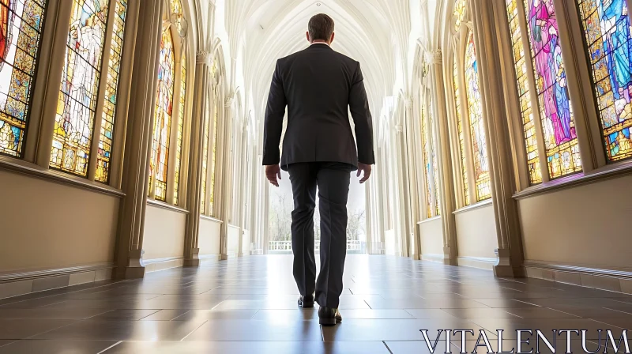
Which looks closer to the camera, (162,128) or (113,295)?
(113,295)

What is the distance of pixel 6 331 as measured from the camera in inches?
67.2

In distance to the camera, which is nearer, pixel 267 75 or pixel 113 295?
pixel 113 295

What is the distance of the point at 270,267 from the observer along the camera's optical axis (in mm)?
6773

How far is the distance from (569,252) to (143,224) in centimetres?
535

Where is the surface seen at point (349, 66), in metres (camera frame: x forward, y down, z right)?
(2.22, -0.68, 0.21)

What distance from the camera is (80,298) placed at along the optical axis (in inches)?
111

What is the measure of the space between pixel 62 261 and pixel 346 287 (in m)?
2.92

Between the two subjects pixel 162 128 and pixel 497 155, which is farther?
pixel 162 128

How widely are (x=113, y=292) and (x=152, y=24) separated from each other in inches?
164

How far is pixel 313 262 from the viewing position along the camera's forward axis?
237 centimetres

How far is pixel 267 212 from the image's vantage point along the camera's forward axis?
20.7 m

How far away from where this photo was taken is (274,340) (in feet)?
5.12

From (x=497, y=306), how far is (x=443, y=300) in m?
0.39

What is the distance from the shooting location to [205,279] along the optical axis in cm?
443

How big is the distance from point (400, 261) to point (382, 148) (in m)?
9.58

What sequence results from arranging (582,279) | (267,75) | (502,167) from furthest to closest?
1. (267,75)
2. (502,167)
3. (582,279)

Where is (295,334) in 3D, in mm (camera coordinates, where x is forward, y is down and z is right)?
(1669, 727, -97)

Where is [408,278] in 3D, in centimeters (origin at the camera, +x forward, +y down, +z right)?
(450, 126, 115)

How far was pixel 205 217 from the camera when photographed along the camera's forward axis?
8.91m

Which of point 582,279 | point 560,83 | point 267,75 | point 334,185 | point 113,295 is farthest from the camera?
point 267,75

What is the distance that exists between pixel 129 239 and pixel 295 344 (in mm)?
4128

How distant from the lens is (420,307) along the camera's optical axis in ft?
7.79
